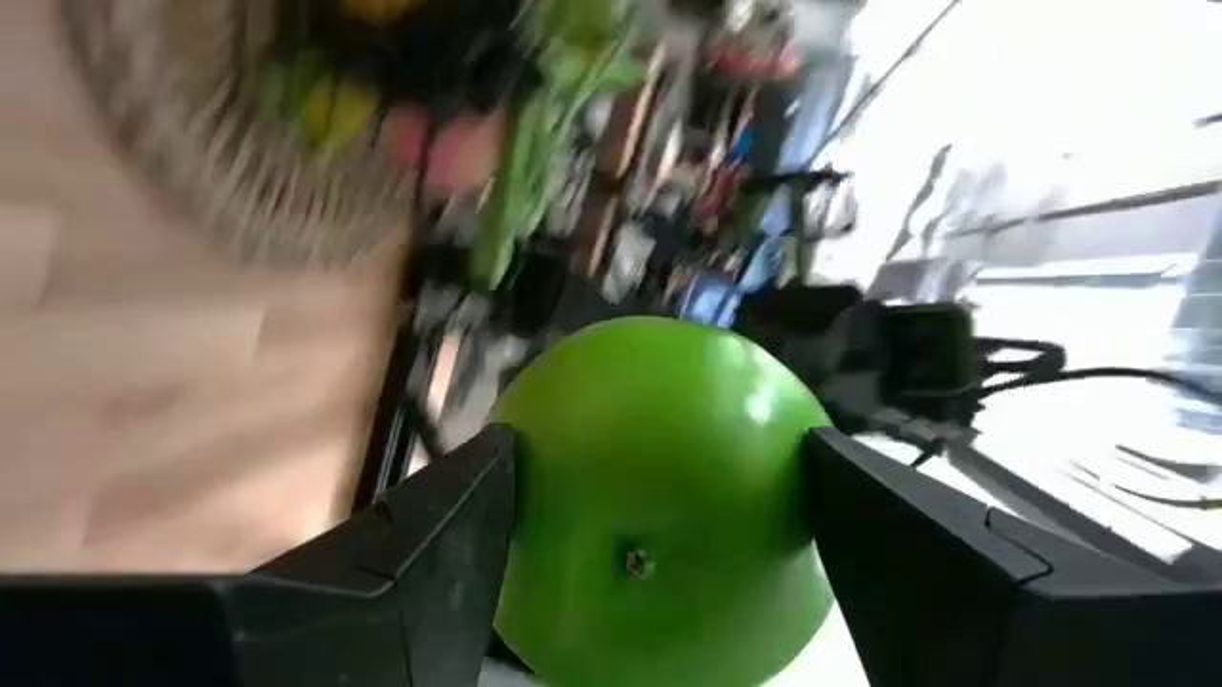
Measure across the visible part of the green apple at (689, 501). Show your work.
Actual size: about 4.5 cm
Edge pixels: (518, 505), (802, 500)
Size in the image = sqrt((802 - 518)^2 + (505 - 500)^2) = 284 px
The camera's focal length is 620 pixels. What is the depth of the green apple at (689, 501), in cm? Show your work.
Depth = focal length * actual size / size in the image = 620 * 4.5 / 284 = 9.8 cm
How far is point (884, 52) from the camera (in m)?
3.78
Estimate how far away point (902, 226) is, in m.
3.92
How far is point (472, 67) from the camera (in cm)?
29.2
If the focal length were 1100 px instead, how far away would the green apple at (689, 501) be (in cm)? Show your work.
Depth = focal length * actual size / size in the image = 1100 * 4.5 / 284 = 17.4 cm
